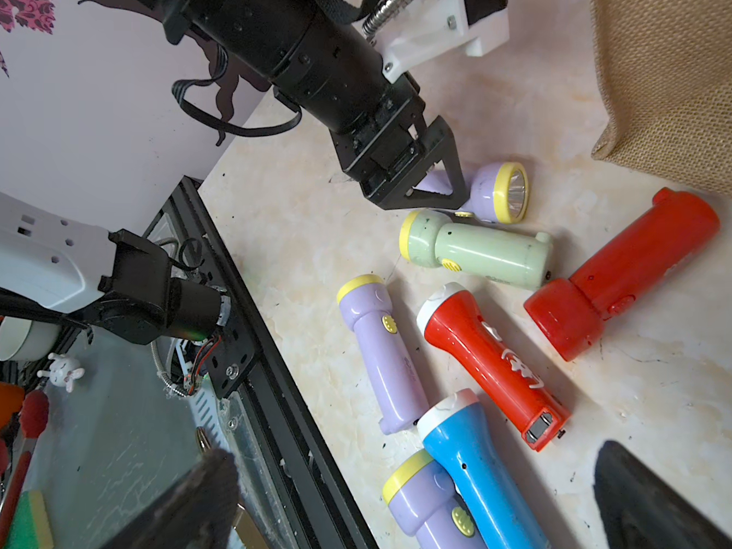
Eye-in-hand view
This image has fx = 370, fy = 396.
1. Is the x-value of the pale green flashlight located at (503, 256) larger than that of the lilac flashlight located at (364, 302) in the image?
yes
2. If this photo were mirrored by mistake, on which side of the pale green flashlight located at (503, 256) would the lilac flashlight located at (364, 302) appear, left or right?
right
